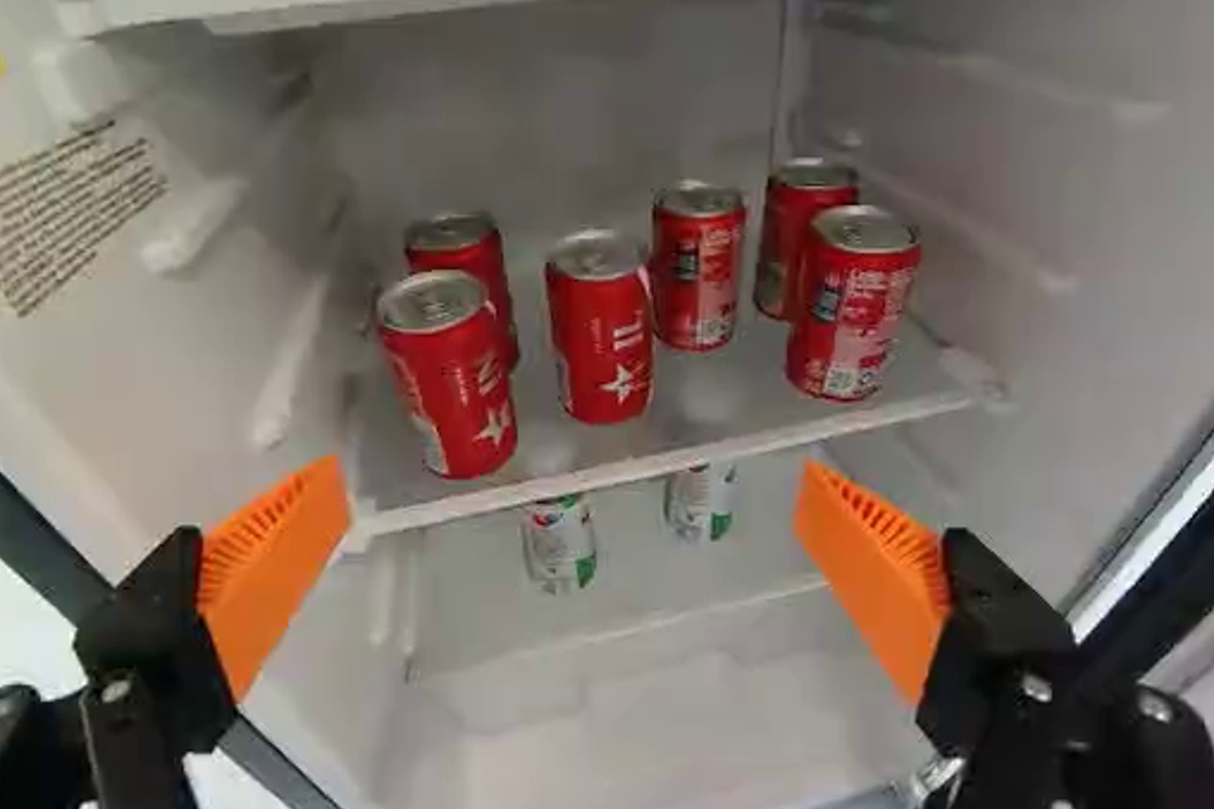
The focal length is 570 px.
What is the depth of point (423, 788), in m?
0.39
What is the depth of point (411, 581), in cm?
42.3
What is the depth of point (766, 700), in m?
0.54
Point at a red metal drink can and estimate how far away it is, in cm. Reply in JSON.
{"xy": [442, 332], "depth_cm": 26.1}
